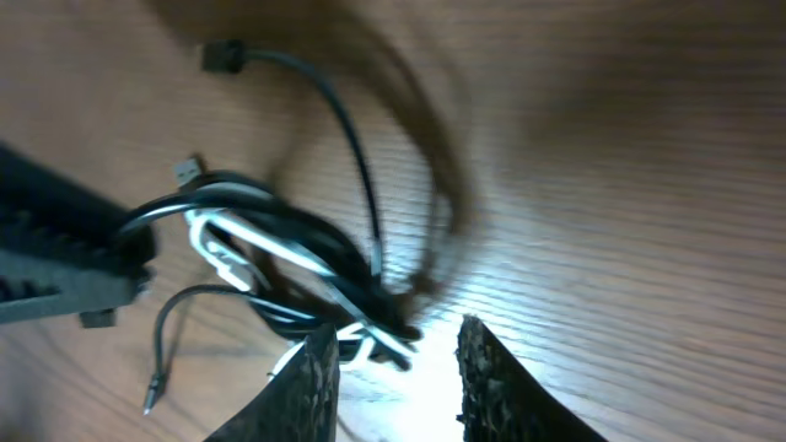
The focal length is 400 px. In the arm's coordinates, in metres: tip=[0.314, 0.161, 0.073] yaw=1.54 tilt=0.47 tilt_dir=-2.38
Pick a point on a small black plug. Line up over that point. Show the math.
Small black plug: at (222, 53)
Spot straight below the gripper: (456, 282)
Offset right in the picture ≈ -0.117 m
Offset up in the picture ≈ 0.105 m
Picture right, in the arm's axes = (cos(yaw), sin(yaw)) = (cos(1.54), sin(1.54)) = (0.031, 1.000)
Picture up, in the arm's axes = (-sin(yaw), cos(yaw)) = (-1.000, 0.031)
Move = offset right × picture right + offset up × picture up = -0.117 × (0.031, 1.000) + 0.105 × (-1.000, 0.031) = (-0.109, -0.114) m
New position = tip + move = (0.314, 0.161) + (-0.109, -0.114) = (0.205, 0.047) m
Distance to move = √((-0.109)² + (-0.114)²) = 0.158 m
Lined up to begin with (within 0.02 m)? 0.158 ≥ 0.02, so no
